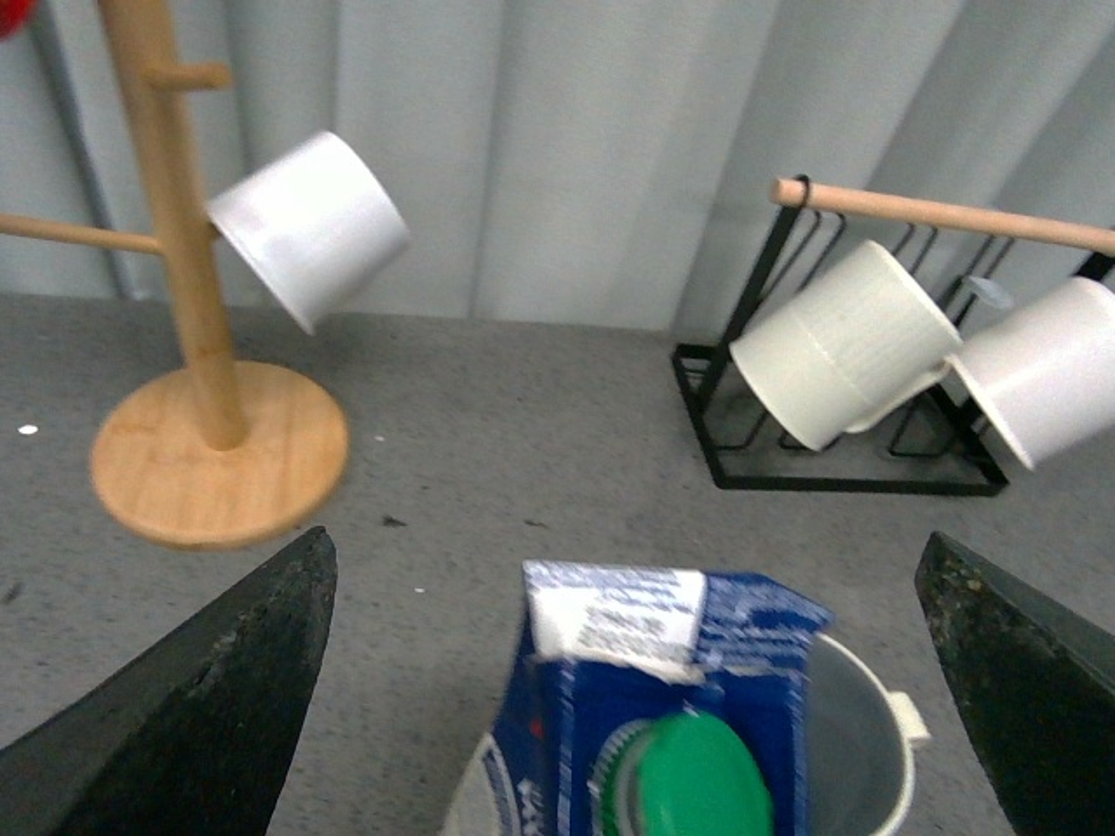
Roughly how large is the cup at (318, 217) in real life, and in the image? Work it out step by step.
Real span: about 6.6 cm
Opposite edges: (256, 271), (371, 173)
Apparent span = sqrt((371 - 256)^2 + (271 - 173)^2) = 151 px
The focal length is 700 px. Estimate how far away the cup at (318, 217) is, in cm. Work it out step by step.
Distance from the camera = focal length * real span / apparent span = 700 * 6.6 / 151 = 30.6 cm
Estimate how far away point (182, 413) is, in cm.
38.9
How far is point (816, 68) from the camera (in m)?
0.448
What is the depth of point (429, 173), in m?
0.428
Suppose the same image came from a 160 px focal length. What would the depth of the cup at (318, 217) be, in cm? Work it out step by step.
Distance from the camera = focal length * real span / apparent span = 160 * 6.6 / 151 = 7.0 cm
